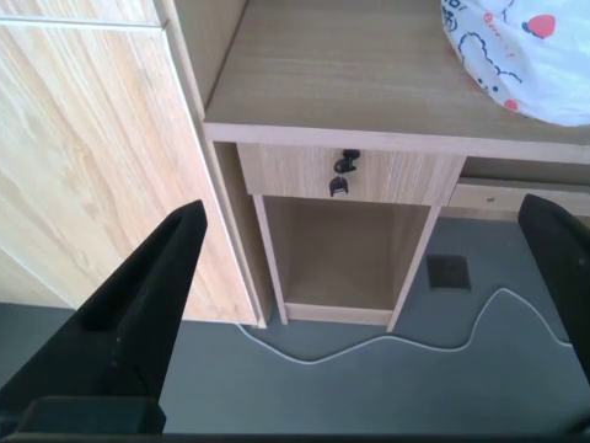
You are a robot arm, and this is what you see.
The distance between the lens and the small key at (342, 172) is 19.9 in.
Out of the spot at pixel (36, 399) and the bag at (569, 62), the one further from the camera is the bag at (569, 62).
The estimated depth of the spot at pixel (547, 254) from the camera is 4.3 in.
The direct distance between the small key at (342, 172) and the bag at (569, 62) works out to 10.5 in.
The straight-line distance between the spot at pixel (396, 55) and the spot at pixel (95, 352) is 21.8 in.
